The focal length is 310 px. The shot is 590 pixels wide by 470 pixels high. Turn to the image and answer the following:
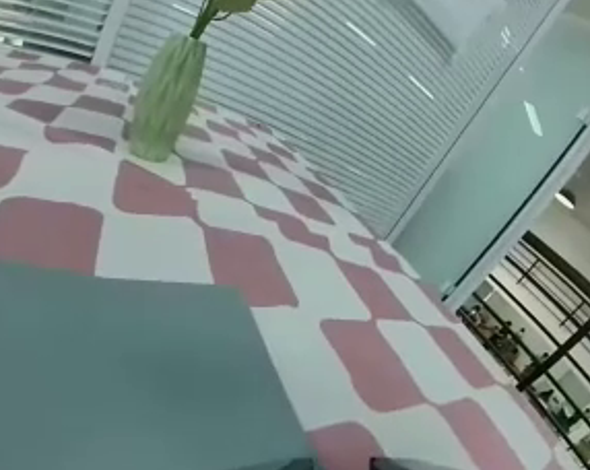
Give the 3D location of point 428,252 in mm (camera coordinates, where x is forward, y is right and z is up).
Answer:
(1592, 719, -78)

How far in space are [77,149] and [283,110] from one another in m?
0.65

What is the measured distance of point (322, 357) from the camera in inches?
7.08

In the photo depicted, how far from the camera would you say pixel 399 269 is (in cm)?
38.8

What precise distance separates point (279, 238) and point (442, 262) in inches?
65.38

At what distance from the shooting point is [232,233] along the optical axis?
0.26 m

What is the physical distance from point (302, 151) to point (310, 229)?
61.2cm

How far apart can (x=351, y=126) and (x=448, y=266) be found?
4.029 feet

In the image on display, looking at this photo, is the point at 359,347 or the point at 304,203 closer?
the point at 359,347

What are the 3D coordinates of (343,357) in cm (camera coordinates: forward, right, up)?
(18.8, 3.1, -7.9)

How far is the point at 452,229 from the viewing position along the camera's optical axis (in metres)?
1.55

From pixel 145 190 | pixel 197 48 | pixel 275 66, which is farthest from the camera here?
pixel 275 66

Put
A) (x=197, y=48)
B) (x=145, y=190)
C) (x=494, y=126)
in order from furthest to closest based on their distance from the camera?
(x=494, y=126) > (x=197, y=48) > (x=145, y=190)

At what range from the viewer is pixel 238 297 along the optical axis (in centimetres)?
18.6

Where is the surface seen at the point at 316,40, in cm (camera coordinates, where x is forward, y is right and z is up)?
(75.1, 4.3, 49.4)

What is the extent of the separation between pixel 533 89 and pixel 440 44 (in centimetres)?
67.6

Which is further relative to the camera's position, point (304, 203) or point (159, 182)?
point (304, 203)

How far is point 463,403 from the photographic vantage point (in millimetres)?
196

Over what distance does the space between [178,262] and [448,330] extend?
10.88 inches

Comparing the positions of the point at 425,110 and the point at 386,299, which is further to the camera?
the point at 425,110

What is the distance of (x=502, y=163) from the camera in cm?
136.1

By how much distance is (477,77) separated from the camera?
37.45 inches

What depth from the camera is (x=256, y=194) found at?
0.37 meters
